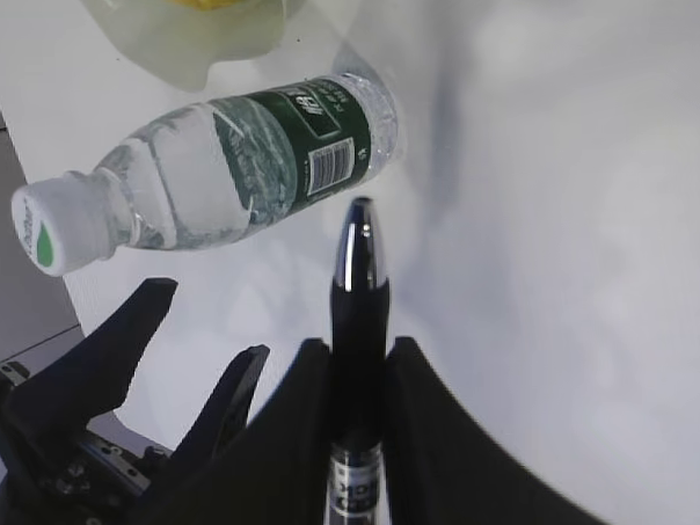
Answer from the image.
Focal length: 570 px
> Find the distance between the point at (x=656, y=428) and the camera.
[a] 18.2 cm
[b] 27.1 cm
b
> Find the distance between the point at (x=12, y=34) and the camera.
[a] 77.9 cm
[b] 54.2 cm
b
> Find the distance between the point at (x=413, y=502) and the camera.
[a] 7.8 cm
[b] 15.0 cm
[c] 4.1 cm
a
